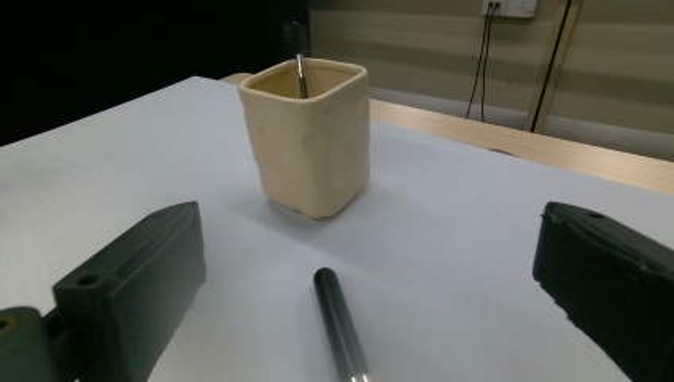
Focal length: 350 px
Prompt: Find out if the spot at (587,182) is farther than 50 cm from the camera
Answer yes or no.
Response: No.

